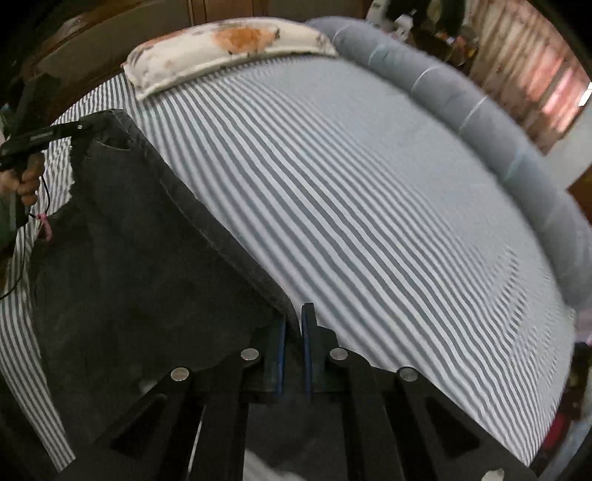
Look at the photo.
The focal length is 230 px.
In this image, the depth of the spot at pixel 383,110 is roughly 440 mm.
Along the camera's viewing axis, the spot at pixel 454,395 is 212 mm out.
Along the camera's viewing axis, the spot at pixel 271,129 is 348 mm out.
The spot at pixel 342,326 is at a depth of 239 mm.
Looking through the camera, the spot at pixel 356,261 is about 272 mm away.
Along the camera's viewing axis, the spot at pixel 298,220 is 284 mm out.
Seen from the camera, the spot at pixel 426,272 lies at a depth of 279 mm.
